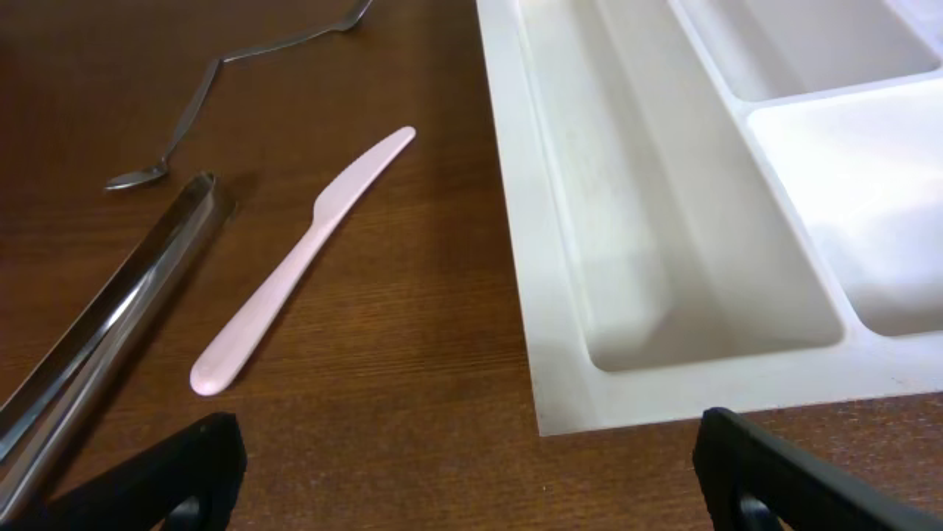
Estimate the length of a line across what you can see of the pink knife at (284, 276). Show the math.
True span ≈ 16.4 cm
Endpoints: (198, 393), (388, 137)
Span in the image = √((388 - 198)² + (393 - 137)²) = 319 px
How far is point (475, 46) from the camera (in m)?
0.315
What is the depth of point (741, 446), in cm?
8.0
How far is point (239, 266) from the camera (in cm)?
24.9
